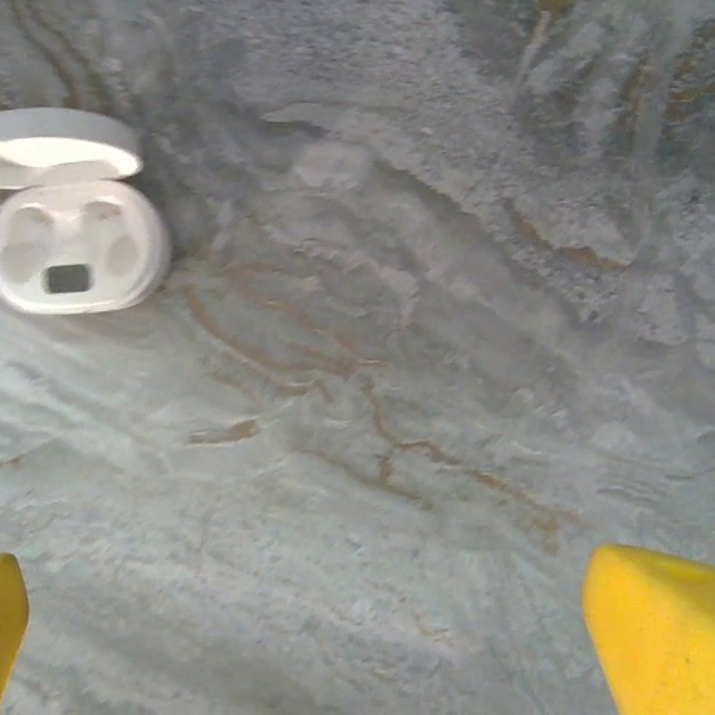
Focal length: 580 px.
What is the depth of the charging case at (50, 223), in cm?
16.3
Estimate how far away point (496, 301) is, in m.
0.176
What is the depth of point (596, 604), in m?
0.091
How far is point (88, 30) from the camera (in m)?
0.197
